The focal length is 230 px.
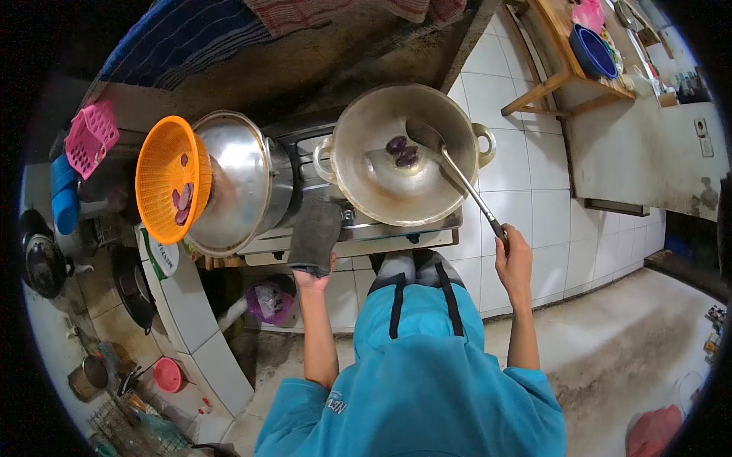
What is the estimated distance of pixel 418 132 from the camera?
50.6 cm

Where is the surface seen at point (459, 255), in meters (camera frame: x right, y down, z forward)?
(0.492, 0.144, 1.359)

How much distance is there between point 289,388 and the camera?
0.327 m

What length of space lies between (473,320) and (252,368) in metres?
1.164

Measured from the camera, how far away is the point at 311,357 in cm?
41.7

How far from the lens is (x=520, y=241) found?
0.369 metres

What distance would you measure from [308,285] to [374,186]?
270 mm

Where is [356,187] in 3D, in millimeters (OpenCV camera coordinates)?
(-51, -101, 527)

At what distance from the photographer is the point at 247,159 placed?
38.0 centimetres

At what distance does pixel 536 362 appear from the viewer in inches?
12.62

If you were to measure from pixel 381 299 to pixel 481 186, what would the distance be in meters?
1.025

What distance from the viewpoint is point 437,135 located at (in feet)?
1.561

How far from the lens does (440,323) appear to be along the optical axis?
1.478 feet

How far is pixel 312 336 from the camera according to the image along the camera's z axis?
0.440 meters

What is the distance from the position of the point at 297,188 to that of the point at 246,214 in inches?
7.89

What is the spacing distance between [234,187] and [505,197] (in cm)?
140.5

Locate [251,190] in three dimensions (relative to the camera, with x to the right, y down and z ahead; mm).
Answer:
(-245, -78, 397)
